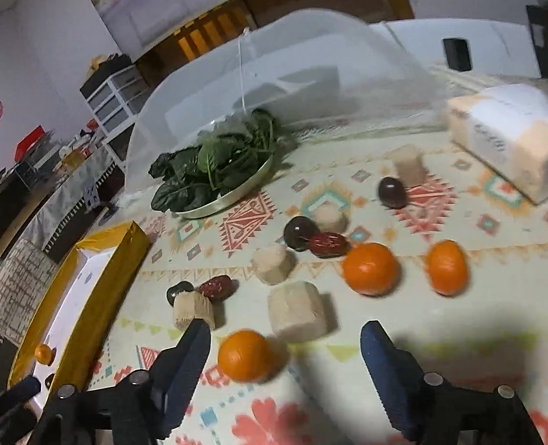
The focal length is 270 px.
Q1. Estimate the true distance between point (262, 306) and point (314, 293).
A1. 58 millimeters

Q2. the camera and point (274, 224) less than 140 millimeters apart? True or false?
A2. false

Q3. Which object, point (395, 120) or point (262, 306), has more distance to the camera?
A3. point (395, 120)

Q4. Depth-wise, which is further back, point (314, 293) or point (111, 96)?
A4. point (111, 96)

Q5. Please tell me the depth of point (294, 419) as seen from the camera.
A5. 130 millimeters

